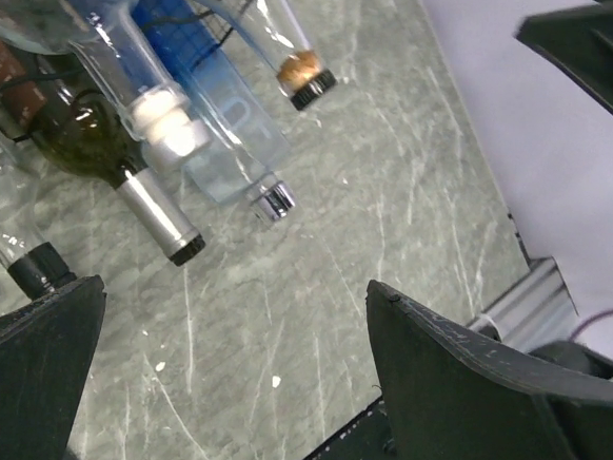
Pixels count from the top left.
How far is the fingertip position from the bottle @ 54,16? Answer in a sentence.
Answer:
Right now, the bottle @ 54,16 is 15.5 cm from the gripper tips.
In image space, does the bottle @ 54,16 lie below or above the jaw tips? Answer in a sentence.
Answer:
In the photo, the bottle @ 54,16 is above the jaw tips.
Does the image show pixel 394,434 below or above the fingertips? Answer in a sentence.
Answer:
In the image, pixel 394,434 is below the fingertips.
